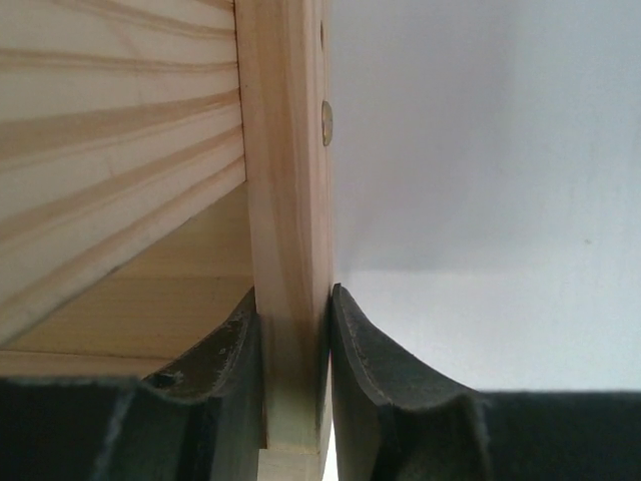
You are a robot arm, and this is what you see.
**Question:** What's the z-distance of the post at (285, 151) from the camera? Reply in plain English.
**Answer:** 10.7 cm from the camera.

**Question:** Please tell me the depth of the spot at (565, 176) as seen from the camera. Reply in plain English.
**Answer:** Roughly 14.6 cm from the viewpoint.

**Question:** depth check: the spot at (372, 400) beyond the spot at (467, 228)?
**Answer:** No.

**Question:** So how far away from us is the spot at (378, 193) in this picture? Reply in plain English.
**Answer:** 15.4 cm.

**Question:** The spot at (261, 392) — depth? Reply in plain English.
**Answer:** Around 11.5 cm.

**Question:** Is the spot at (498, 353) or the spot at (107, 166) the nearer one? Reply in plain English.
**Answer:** The spot at (107, 166) is nearer the lens.

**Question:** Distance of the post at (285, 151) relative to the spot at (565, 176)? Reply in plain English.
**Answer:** 9.8 cm

